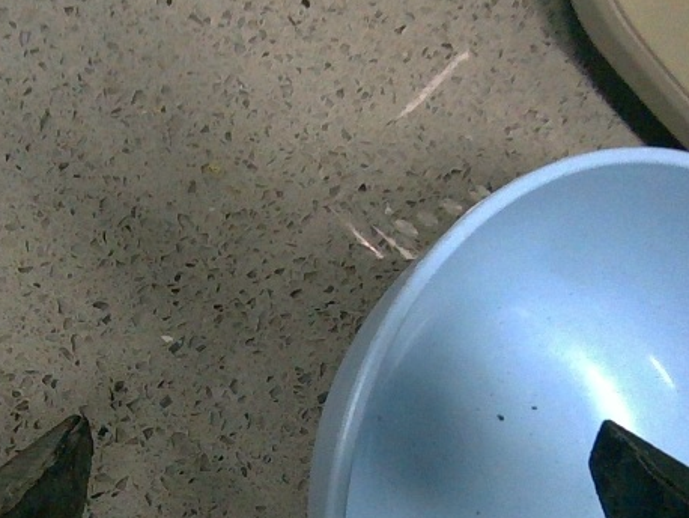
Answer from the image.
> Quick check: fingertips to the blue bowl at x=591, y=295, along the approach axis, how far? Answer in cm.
5.8cm.
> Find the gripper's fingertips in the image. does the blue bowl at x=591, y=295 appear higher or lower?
Higher.
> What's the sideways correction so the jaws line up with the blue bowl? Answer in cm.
Right 7.0cm.
